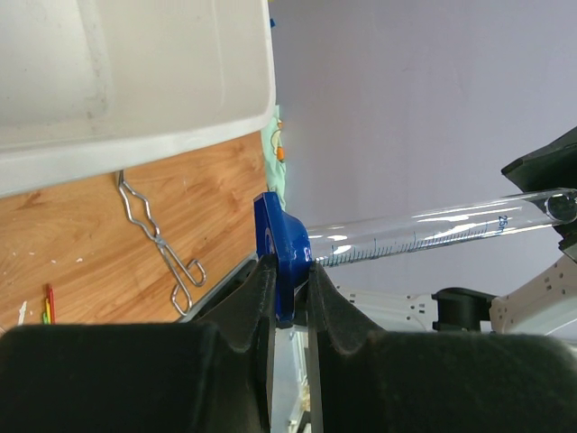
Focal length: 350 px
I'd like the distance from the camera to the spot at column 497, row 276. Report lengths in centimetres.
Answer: 77.3 centimetres
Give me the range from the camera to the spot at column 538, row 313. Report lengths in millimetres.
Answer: 417 millimetres
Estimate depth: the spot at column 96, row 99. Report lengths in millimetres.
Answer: 356 millimetres
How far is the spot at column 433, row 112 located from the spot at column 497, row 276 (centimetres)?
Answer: 38.7 centimetres
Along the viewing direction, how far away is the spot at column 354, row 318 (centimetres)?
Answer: 8.2 centimetres
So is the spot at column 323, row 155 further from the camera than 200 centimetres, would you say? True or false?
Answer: False
